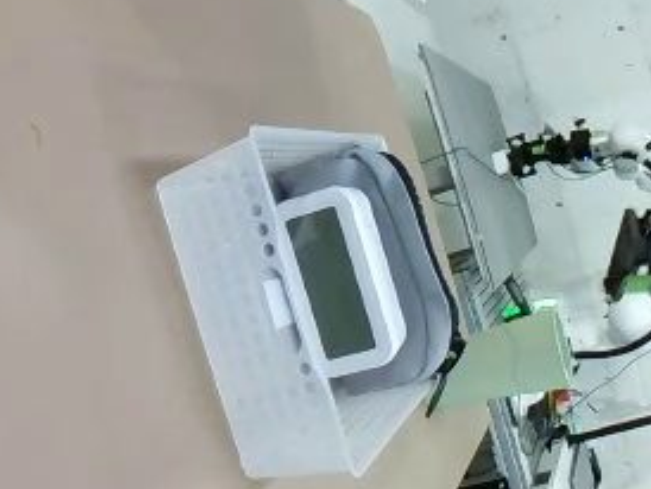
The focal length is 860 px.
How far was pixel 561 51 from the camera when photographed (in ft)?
10.124

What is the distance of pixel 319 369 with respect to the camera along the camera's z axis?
0.482 metres

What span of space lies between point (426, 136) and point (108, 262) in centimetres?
146.3

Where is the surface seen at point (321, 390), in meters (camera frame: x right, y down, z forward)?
(-0.002, 0.083, 0.486)

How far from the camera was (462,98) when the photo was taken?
87.99 inches

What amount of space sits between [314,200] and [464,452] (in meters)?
0.484

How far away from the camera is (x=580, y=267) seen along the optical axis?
294.6 cm

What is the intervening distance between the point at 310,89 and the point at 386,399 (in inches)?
13.17

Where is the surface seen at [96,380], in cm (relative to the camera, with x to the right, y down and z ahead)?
(-11.3, 6.6, 41.0)

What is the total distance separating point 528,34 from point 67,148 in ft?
9.611

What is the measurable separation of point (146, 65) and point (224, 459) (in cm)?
25.4

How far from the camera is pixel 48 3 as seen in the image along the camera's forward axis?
0.458 metres

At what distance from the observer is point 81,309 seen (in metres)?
0.415

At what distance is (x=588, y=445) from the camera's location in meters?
2.636

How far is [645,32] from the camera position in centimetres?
295.7

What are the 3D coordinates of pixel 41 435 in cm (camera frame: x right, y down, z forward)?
(-12.7, 8.4, 36.3)

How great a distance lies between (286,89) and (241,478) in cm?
37.9

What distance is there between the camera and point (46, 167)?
0.420 metres
